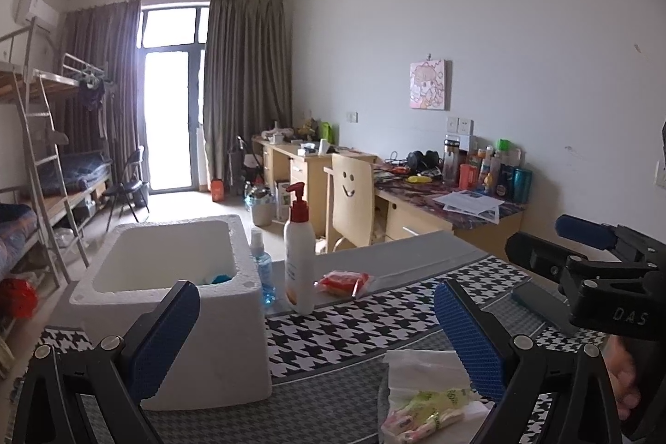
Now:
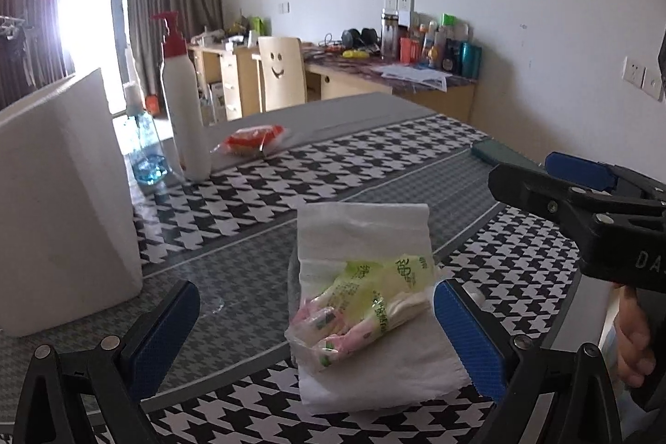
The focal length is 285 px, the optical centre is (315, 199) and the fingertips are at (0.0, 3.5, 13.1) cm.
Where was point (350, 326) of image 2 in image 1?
[418, 426]
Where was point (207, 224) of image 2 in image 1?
[316, 352]
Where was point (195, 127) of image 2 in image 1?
[310, 276]
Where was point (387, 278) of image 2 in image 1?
[442, 401]
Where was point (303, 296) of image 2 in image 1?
[391, 409]
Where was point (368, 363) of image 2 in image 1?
out of view
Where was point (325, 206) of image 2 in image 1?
[406, 352]
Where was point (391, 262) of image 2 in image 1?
[444, 391]
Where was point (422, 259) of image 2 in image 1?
[463, 390]
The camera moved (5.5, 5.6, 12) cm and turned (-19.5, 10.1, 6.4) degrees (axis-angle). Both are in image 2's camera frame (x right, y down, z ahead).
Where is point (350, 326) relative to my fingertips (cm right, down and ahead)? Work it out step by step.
In image 1: (418, 426)
Lens distortion: too large to triangulate
Depth: about 13.9 cm
Right of the camera: about 1.8 cm
Down from the camera: about 6.7 cm
Offset = (right, down, depth) - fingertips = (1.8, 6.7, 13.9) - (0.0, 3.5, 13.1) = (1.8, 3.2, 0.8) cm
Would the fingertips close on that exact spot? no
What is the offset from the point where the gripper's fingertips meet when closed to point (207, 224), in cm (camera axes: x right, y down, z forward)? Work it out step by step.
In image 1: (316, 352)
Lens distortion: too large to triangulate
Depth: about 25.4 cm
Right of the camera: about -10.2 cm
Down from the camera: about 2.4 cm
Offset = (right, down, depth) - fingertips = (-10.2, 2.4, 25.4) - (0.0, 3.5, 13.1) = (-10.2, -1.1, 12.3) cm
Would the fingertips close on that exact spot? no
